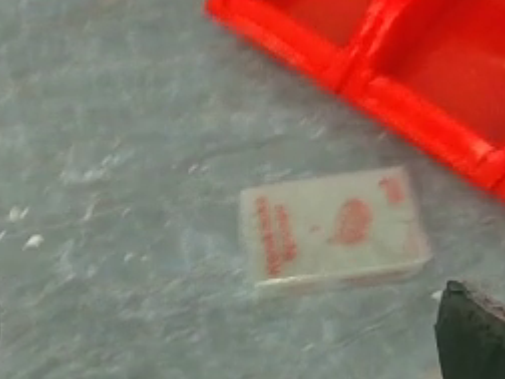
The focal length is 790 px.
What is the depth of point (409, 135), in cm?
52.1
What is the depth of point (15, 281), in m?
0.509
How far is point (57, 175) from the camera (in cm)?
54.2
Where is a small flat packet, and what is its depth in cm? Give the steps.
Location: (333, 229)
Opposite edges: (242, 241), (419, 216)
Size in the image = √((419 − 242)² + (241 − 216)²) = 179 px
Real size ≈ 11.3 cm
Distance = focal length × real size / size in the image = 790 × 11.3 / 179 = 49.9 cm
